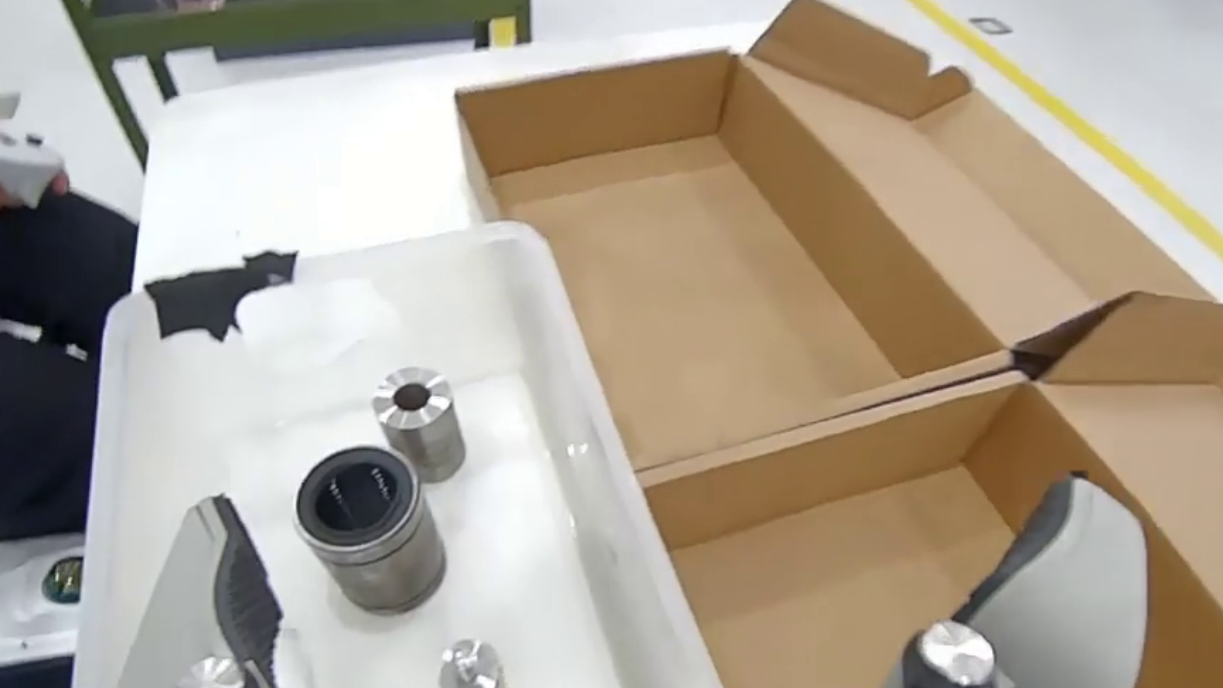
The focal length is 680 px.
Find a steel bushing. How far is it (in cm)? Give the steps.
Position in the image: (414, 425)
Opposite edges: (398, 371), (450, 476)
Span in the image = √((450 - 398)² + (476 - 371)²) = 117 px
Actual span ≈ 6.0 cm
Depth = focal length × actual span / span in the image = 680 × 6.0 / 117 = 34.9 cm
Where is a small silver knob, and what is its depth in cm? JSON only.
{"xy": [474, 678], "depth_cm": 27.7}
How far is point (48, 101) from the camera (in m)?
1.509
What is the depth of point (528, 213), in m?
0.477
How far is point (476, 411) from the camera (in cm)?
38.6
